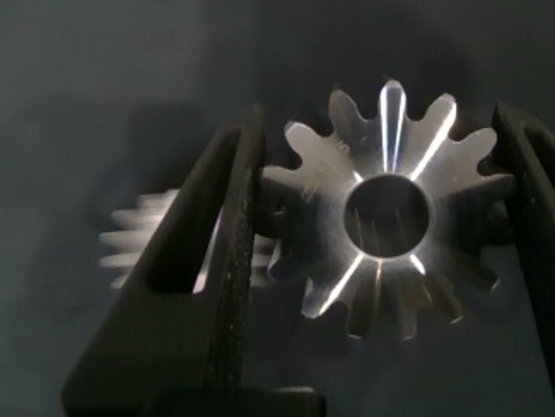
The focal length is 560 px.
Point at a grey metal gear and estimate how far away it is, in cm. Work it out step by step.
Location: (354, 250)
Edges: (384, 306), (391, 80)
Apparent span = sqrt((391 - 384)^2 + (306 - 80)^2) = 226 px
Physical span: about 4.5 cm
Depth = focal length * physical span / apparent span = 560 * 4.5 / 226 = 11.2 cm
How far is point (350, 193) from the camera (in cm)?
10.3
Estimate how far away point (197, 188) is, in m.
0.092
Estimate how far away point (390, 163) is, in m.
0.102
